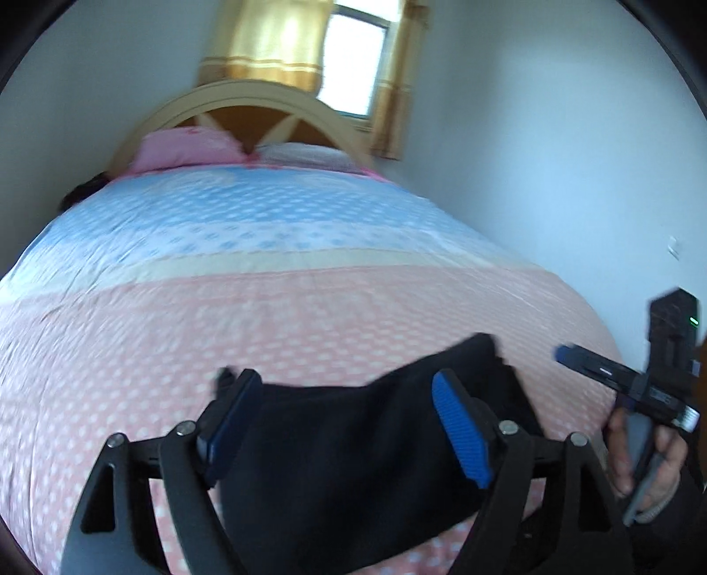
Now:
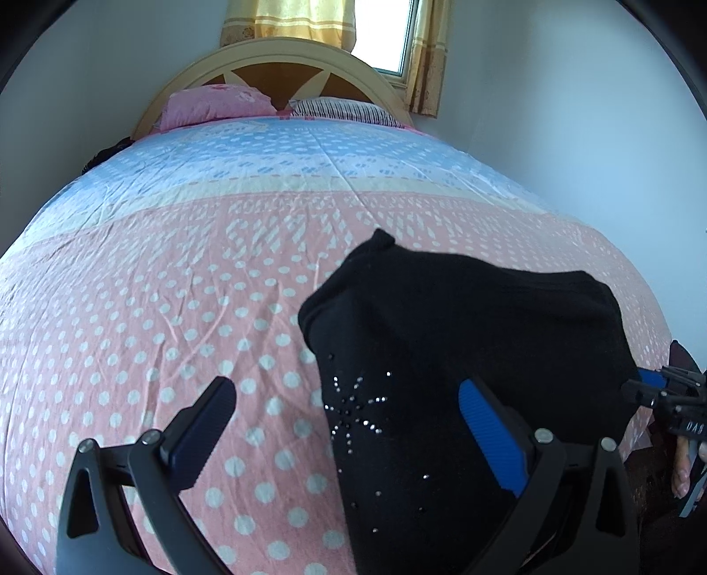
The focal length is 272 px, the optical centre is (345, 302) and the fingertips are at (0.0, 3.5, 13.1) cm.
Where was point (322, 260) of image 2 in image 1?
[275, 350]
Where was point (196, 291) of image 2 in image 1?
[177, 378]
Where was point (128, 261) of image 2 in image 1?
[117, 341]
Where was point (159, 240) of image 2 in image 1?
[141, 322]
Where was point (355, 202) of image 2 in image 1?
[304, 285]
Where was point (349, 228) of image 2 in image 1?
[297, 316]
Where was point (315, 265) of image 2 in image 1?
[269, 355]
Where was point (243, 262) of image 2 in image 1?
[212, 352]
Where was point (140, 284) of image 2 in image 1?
[131, 367]
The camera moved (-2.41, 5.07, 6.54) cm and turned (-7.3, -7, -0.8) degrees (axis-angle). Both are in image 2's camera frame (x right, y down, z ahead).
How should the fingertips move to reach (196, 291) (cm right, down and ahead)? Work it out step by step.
Same point in image 1: (177, 378)
Lens distortion: too large to triangulate
Depth by eye ≈ 18.5 cm
Right of the camera ≈ -11.4 cm
Down from the camera ≈ -0.9 cm
Offset = (right, down, depth) − fingertips = (-11.4, -0.9, 18.5) − (0.0, 3.5, 13.1) = (-11.4, -4.4, 5.4) cm
Between the fingers? no
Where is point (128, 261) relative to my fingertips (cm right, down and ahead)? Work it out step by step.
Same point in image 1: (117, 341)
Lens distortion: too large to triangulate
Depth by eye ≈ 20.1 cm
Right of the camera ≈ -21.2 cm
Down from the camera ≈ -4.1 cm
Offset = (right, down, depth) − fingertips = (-21.2, -4.1, 20.1) − (0.0, 3.5, 13.1) = (-21.2, -7.6, 7.0) cm
Between the fingers? no
